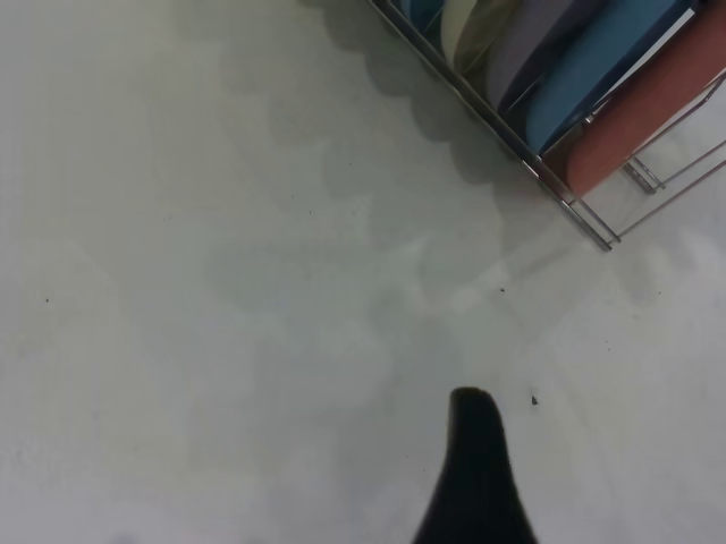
Looking through the camera, the point at (472, 238) is about 407 millimetres away.
Judging by eye, the point at (349, 358) is 333 millimetres from the camera.
The point at (9, 108) appears at a camera distance of 306 millimetres.
Along the camera's viewing axis, the point at (488, 452) is 103 millimetres out.
